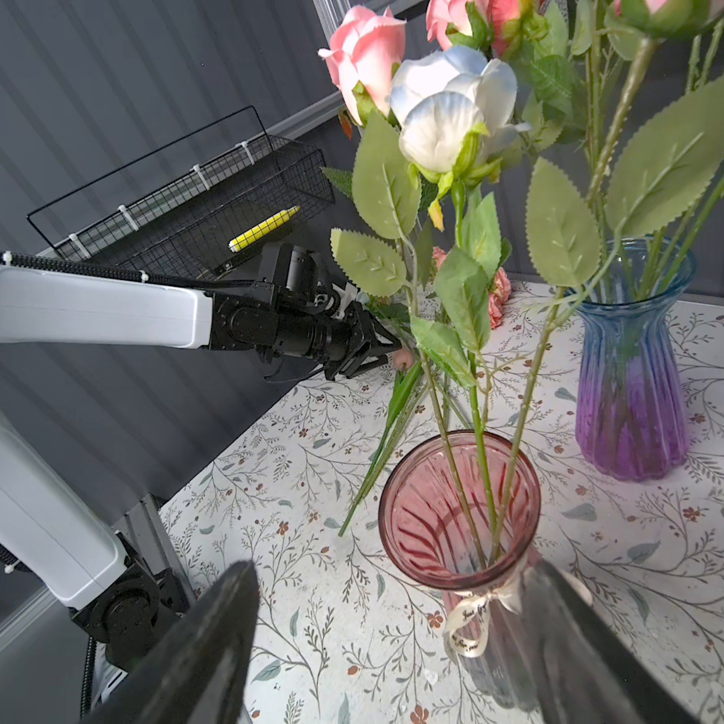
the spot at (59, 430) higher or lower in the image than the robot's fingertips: higher
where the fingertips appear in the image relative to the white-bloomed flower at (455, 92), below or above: below
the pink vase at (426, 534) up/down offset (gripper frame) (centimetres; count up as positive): -14
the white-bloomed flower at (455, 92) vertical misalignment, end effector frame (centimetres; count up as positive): +11
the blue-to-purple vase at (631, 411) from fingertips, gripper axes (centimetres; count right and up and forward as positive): (+22, -12, +24)
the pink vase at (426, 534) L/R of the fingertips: right
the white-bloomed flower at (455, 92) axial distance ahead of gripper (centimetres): 18
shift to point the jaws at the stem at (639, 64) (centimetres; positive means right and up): (+10, +11)
